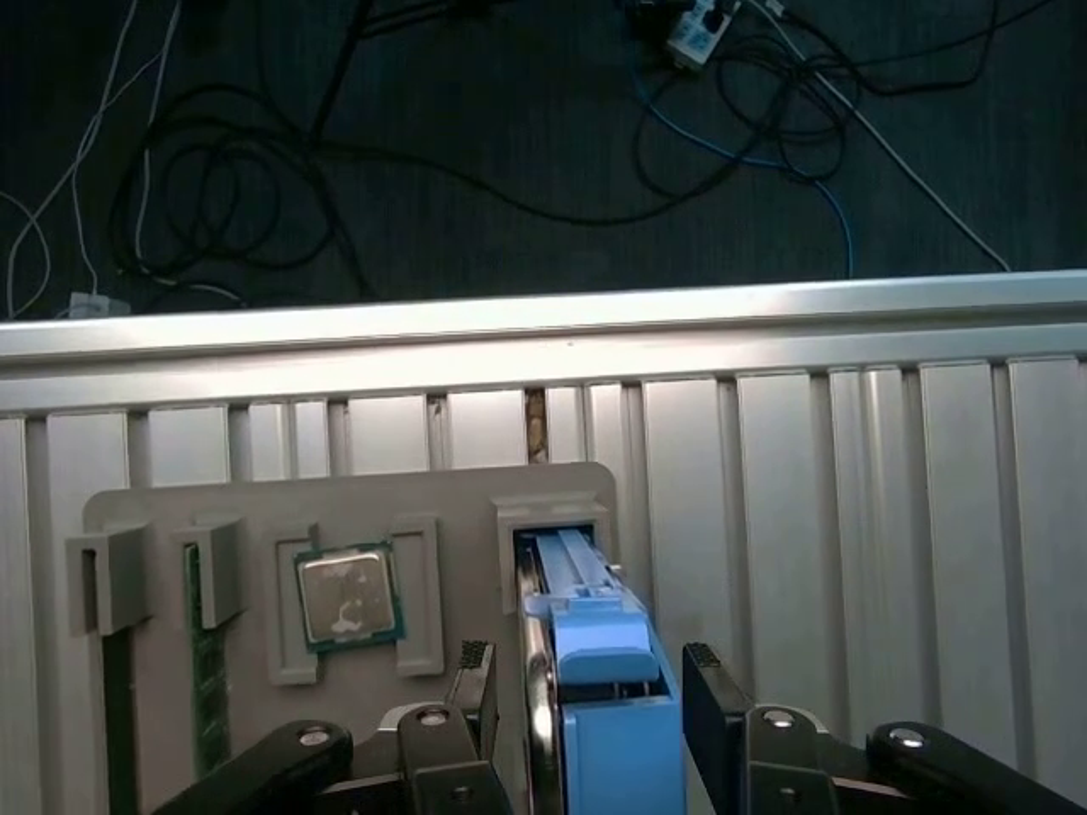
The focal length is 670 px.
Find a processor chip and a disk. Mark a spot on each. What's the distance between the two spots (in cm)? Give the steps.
Processor chip: pixel (349, 598), depth ≈ 24.9 cm
Disk: pixel (598, 681), depth ≈ 11.8 cm
Gap in the image plane ≈ 8.4 cm
Depth gap = 24.9 − 11.8 = 13.1 cm
Distance = √(gap in the image plane² + depth gap²) = √(8.4² + 13.1²) = 15.6 cm
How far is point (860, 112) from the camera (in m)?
1.150
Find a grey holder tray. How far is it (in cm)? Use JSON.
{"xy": [172, 511], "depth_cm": 25.8}
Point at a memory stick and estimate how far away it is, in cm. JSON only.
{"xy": [209, 681], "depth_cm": 24.3}
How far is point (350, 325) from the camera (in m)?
0.270
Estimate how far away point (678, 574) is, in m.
0.275
